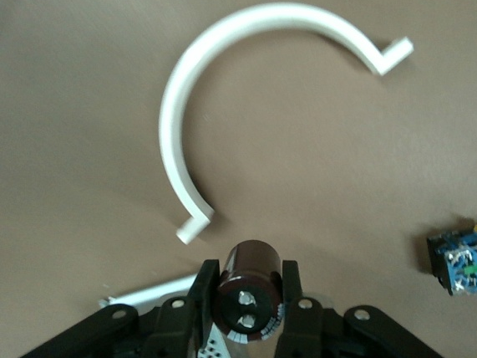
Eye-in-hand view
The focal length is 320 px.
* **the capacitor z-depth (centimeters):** 13.3
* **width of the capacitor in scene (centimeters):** 2.7
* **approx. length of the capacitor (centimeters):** 4.5
